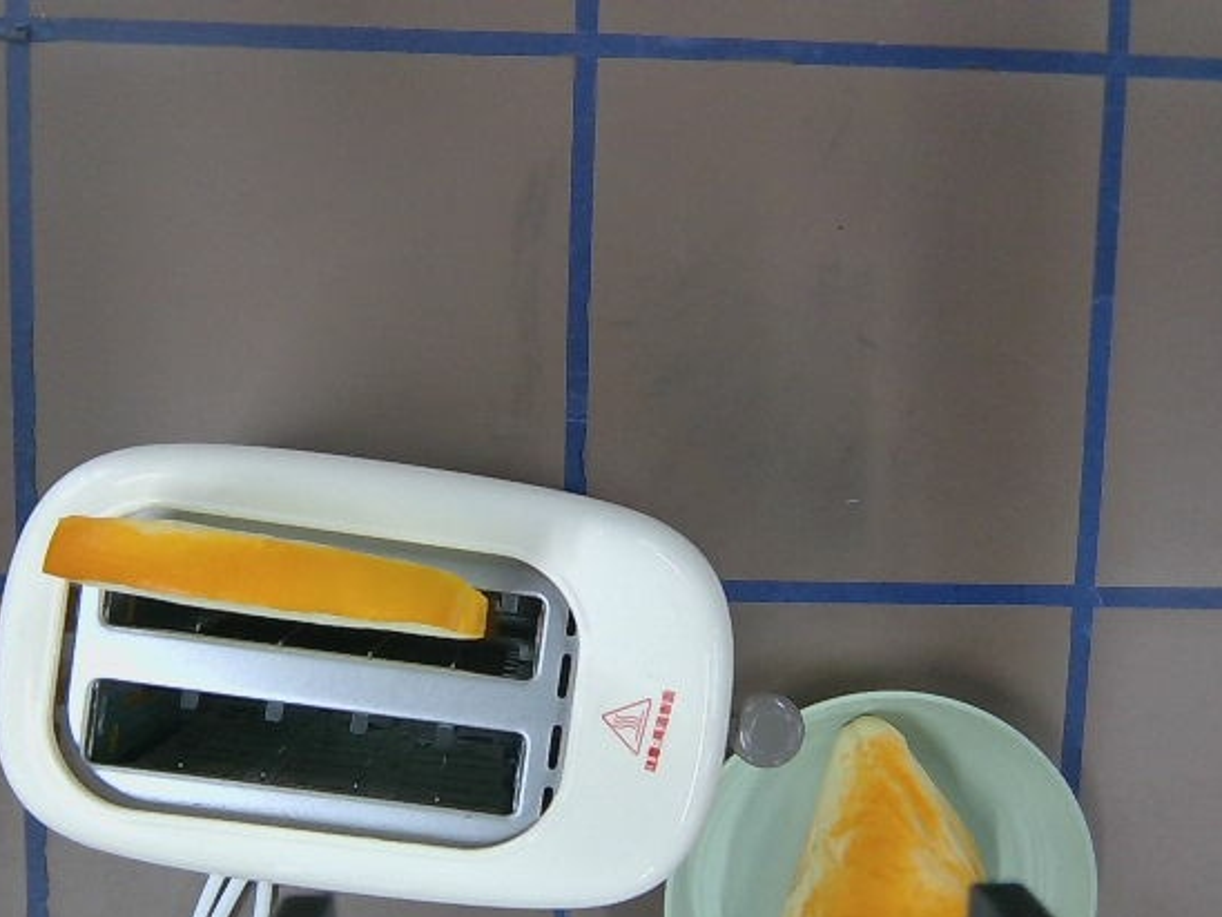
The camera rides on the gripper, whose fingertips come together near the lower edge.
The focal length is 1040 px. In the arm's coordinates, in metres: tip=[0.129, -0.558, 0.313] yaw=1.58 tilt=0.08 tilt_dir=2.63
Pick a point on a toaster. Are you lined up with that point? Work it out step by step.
Toaster: at (531, 764)
Where the gripper would land: (590, 706)
Offset right in the picture ≈ -0.018 m
Offset up in the picture ≈ -0.018 m
Picture right, in the arm's axes = (cos(yaw), sin(yaw)) = (cos(1.58), sin(1.58)) = (-0.009, 1.000)
Picture up, in the arm's axes = (-sin(yaw), cos(yaw)) = (-1.000, -0.009)
Move = offset right × picture right + offset up × picture up = -0.018 × (-0.009, 1.000) + (-0.018) × (-1.000, -0.009) = (0.018, -0.018) m
New position = tip + move = (0.129, -0.558) + (0.018, -0.018) = (0.147, -0.576) m
Distance to move = √(0.018² + (-0.018)²) = 0.025 m
Lined up (within 0.02 m)? 0.025 ≥ 0.02, so no
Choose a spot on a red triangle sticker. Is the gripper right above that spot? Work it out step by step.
Red triangle sticker: at (632, 719)
Where the gripper would land: (590, 706)
Offset right in the picture ≈ 0.012 m
Offset up in the picture ≈ -0.004 m
Picture right, in the arm's axes = (cos(yaw), sin(yaw)) = (cos(1.58), sin(1.58)) = (-0.009, 1.000)
Picture up, in the arm's axes = (-sin(yaw), cos(yaw)) = (-1.000, -0.009)
Move = offset right × picture right + offset up × picture up = 0.012 × (-0.009, 1.000) + (-0.004) × (-1.000, -0.009) = (0.004, 0.012) m
New position = tip + move = (0.129, -0.558) + (0.004, 0.012) = (0.133, -0.546) m
Distance to move = √(0.004² + 0.012²) = 0.013 m
Lined up (within 0.02 m)? 0.013 < 0.02, so yes
